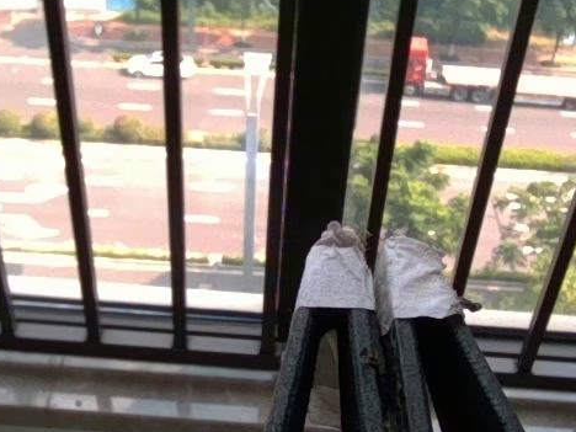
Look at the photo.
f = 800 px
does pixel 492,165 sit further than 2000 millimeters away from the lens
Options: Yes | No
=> No
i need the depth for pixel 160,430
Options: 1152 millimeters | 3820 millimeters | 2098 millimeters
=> 1152 millimeters
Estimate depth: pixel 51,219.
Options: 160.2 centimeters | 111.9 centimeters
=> 111.9 centimeters
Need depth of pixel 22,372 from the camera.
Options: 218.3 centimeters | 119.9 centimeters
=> 119.9 centimeters
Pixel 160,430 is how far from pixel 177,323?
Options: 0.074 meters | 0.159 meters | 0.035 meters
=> 0.159 meters
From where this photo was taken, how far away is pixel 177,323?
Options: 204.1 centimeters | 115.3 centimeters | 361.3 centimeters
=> 115.3 centimeters
